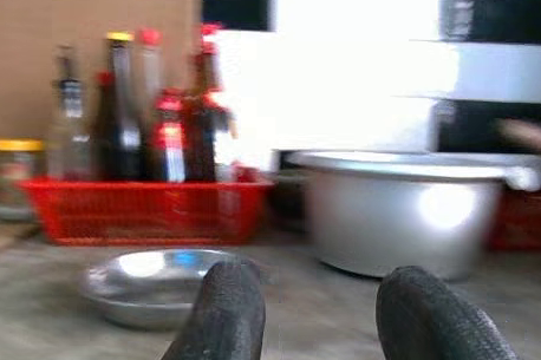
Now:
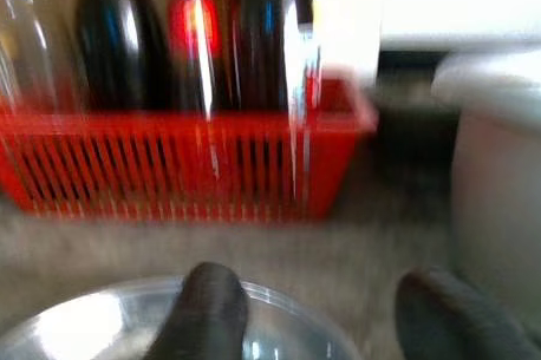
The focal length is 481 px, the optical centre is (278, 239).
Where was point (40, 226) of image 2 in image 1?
[68, 248]
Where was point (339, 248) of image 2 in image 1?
[253, 253]
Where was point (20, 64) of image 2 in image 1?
[63, 154]
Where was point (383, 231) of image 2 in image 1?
[278, 247]
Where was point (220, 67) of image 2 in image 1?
[182, 157]
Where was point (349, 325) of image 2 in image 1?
[259, 274]
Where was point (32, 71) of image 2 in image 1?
[70, 158]
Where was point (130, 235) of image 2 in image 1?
[128, 251]
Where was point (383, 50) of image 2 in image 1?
[276, 155]
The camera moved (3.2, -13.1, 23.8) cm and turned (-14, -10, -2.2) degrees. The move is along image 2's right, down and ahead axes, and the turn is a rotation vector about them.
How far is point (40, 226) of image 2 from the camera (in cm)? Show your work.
In image 1: (68, 248)
Lens distortion: small
With the camera's turn undone = (68, 248) rotated by (14, 10, 2.2) degrees = (160, 125)
Shift in x = 160 − 40 = 120 px
Pixels from centre = 160 − 278 = -118 px
Depth = (focal length × move right − pixels from centre × move ahead) ÷ shift = (481 × 3.2 − (-118) × 23.8) ÷ 120 = (1539.2 − (-2808.4)) ÷ 120 = 4347.6 ÷ 120 = 36.2 cm
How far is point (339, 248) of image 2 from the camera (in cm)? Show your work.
In image 1: (253, 253)
Lens distortion: small
With the camera's turn undone = (253, 253) rotated by (14, 10, 2.2) degrees = (340, 134)
Shift in y = 134 − 248 = -114 px
Pixels from centre = 134 − 239 = -105 px
Depth = (focal length × move down − pixels from centre × move ahead) ÷ shift = (481 × (-13.1) − (-105) × 23.8) ÷ (-114) = (-6301.1 − (-2499)) ÷ (-114) = -3802.1 ÷ (-114) = 33.4 cm
